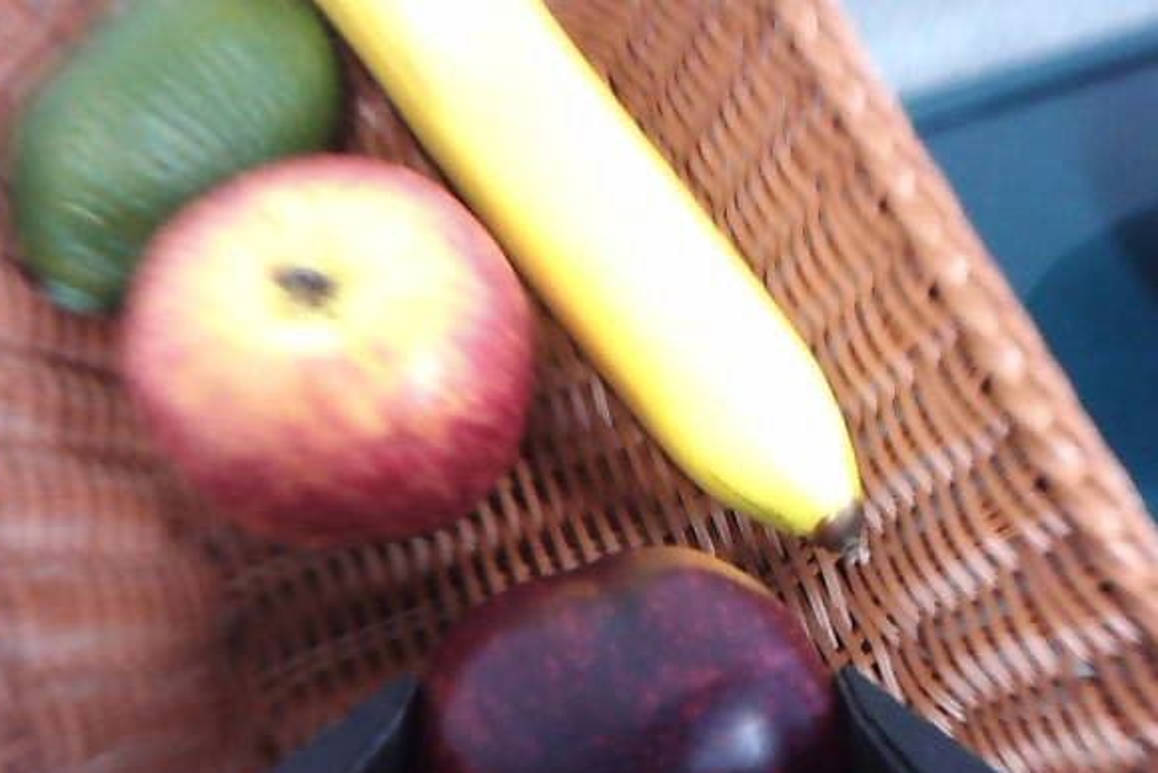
Question: What's the minimum gripper opening that fits around the red-yellow apple near (326, 340)? Reply in plain English.
Answer: Best guess: 0.066 m.

Question: Report the depth value at the banana near (615, 280). Reply in plain English.
Answer: About 0.182 m.

